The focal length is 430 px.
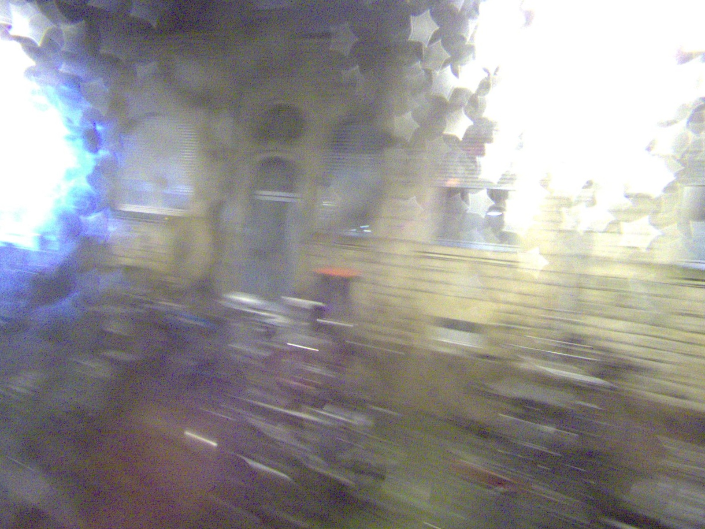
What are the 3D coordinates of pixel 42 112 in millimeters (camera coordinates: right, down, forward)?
(-6962, -3284, 9914)

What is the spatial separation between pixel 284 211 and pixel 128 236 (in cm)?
348

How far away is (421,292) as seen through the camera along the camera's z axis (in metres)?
7.02

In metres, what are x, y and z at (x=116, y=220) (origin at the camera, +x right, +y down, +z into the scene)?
(-4.97, -0.89, 9.22)

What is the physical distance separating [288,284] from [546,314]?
4.49 m

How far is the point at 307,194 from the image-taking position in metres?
8.00

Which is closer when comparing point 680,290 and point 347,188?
point 680,290

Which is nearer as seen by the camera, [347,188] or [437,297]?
[437,297]

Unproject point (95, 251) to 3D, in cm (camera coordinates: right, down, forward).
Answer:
(-310, -15, 526)

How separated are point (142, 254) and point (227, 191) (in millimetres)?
2304

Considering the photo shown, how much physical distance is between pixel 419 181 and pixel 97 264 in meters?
4.77

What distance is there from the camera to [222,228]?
8.44 m

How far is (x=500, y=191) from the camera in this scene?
7.13 meters

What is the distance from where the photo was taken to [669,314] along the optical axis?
5310 mm

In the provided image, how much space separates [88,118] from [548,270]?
6237 mm

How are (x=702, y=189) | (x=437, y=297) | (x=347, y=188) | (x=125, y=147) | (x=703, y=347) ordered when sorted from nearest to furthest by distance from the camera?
(x=703, y=347) → (x=702, y=189) → (x=437, y=297) → (x=347, y=188) → (x=125, y=147)

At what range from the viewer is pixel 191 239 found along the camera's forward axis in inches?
340

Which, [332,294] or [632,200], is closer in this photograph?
[632,200]

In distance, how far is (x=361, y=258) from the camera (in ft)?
24.6

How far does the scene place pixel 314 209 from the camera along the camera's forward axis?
311 inches

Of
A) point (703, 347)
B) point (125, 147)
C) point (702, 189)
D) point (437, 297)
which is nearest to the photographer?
point (703, 347)

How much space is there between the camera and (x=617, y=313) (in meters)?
5.62

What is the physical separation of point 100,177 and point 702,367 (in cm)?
749
